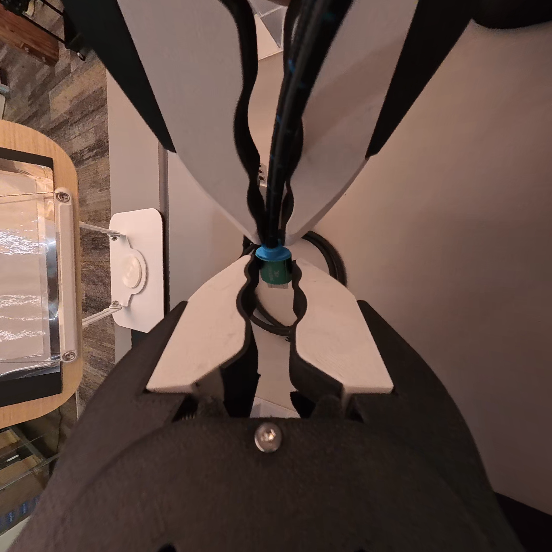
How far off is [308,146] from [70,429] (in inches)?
142.41

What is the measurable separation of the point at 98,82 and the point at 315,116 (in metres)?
2.567

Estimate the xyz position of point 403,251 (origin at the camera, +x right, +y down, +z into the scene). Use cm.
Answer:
(12.6, -2.5, 22.9)

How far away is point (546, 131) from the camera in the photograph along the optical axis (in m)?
0.178

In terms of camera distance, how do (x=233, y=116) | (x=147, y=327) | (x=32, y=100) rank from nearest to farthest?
(x=233, y=116)
(x=147, y=327)
(x=32, y=100)

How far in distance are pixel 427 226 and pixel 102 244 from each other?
227.5cm

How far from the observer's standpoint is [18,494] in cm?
224.2

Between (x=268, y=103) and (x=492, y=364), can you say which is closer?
(x=492, y=364)

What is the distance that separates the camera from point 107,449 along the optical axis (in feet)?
0.168

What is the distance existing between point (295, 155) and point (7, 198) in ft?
1.139

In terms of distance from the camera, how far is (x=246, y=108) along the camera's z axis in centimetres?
7.6

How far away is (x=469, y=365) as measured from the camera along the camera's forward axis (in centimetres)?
20.8

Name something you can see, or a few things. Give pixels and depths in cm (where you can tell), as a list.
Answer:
- green plug [273,270]: 12.8 cm
- black HDMI cable [286,134]

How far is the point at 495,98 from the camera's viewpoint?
0.626ft

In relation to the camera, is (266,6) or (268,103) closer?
(266,6)

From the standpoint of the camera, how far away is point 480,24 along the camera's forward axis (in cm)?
19.1

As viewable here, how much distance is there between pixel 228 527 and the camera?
39 mm

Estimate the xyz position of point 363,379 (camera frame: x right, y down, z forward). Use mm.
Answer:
(24, 29, 65)
